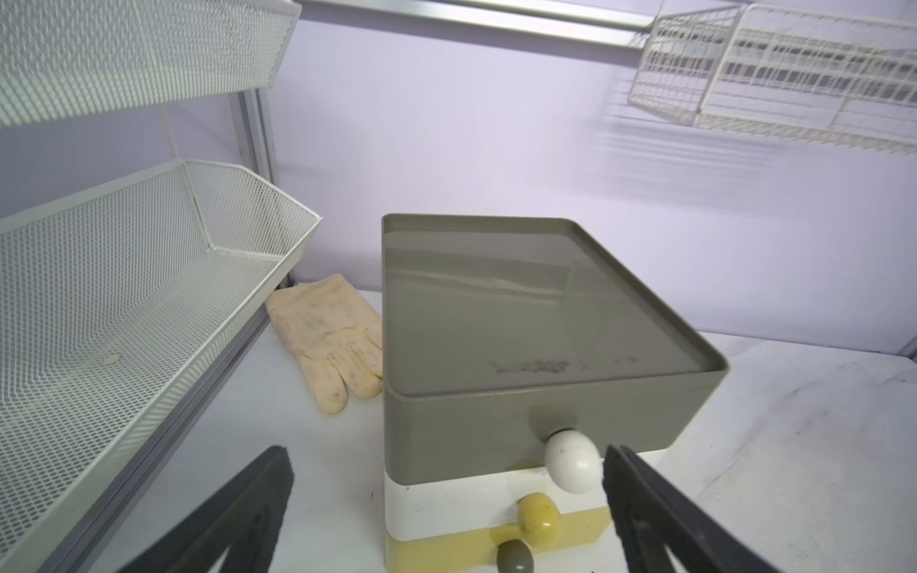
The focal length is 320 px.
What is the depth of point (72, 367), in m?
0.24
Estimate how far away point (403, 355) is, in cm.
17.8
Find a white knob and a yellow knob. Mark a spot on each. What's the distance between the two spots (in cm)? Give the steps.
White knob: pixel (570, 466), depth: about 16.6 cm
Yellow knob: pixel (539, 516), depth: about 20.5 cm
Offset in the image plane: about 5.2 cm
Depth offset = 20.5 - 16.6 = 3.9 cm
Straight-line distance = sqrt(offset in the image plane^2 + depth offset^2) = sqrt(5.2^2 + 3.9^2) = 6.5 cm
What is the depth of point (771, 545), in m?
0.32
